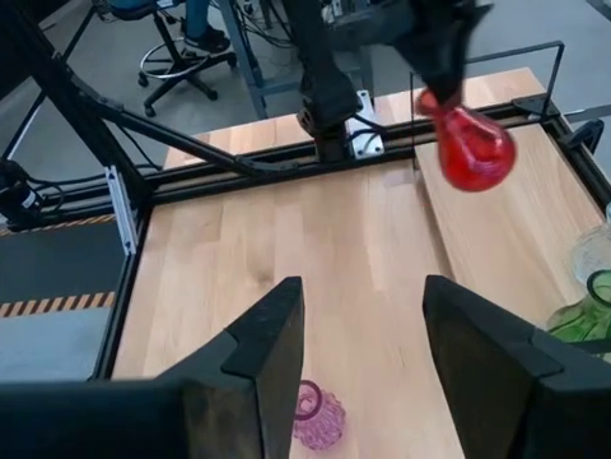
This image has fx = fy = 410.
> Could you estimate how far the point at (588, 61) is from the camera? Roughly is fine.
Looks like 2.1 m.
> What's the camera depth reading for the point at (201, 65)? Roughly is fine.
It's 2.6 m away.
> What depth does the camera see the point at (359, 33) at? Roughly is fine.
It's 0.3 m away.
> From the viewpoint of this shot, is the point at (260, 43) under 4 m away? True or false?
True.
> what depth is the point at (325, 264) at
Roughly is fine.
The depth is 0.6 m.
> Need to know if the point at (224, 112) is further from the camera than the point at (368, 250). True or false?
True.
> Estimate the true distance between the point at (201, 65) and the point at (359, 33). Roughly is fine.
Looks like 2.6 m.
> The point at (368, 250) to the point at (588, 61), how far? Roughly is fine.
That's roughly 2.3 m.
